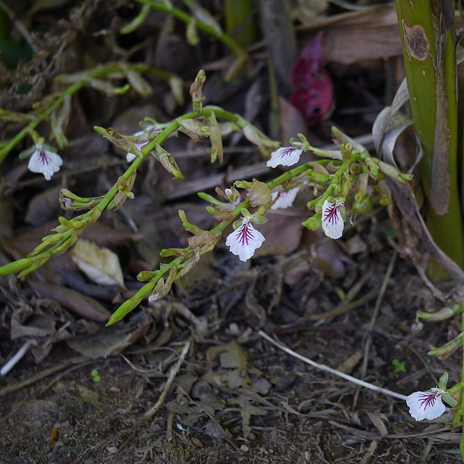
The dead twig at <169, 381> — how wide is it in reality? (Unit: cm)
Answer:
0.3 cm
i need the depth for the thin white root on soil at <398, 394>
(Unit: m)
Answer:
0.401 m
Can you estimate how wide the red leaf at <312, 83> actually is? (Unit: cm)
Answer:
2.1 cm
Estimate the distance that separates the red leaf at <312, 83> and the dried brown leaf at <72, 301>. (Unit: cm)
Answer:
18.3 cm
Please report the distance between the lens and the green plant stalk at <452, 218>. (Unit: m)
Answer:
0.409 m
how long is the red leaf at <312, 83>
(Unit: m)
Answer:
0.053 m
